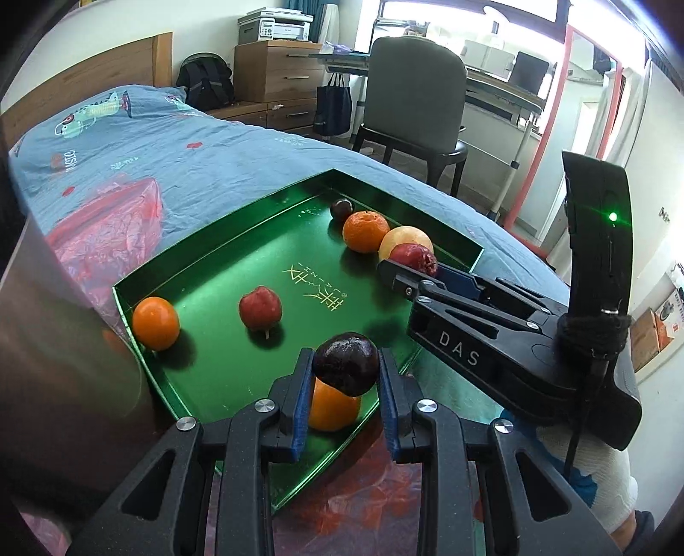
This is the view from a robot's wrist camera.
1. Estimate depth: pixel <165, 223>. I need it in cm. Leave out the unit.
25.9
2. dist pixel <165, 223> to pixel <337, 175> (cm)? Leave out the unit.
23.1
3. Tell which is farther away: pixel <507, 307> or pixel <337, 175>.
pixel <337, 175>
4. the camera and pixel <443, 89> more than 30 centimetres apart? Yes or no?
Yes.
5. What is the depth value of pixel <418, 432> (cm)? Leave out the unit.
7.0
